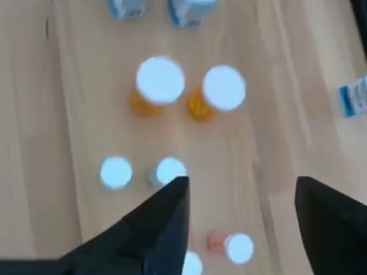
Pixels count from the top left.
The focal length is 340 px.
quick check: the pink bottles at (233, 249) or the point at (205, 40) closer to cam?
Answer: pink bottles at (233, 249)
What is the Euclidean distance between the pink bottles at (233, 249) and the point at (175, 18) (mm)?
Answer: 256
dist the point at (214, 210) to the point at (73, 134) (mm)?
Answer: 170
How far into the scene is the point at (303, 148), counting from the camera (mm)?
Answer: 477
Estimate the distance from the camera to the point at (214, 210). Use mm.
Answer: 371
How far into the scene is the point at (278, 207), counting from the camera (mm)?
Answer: 446
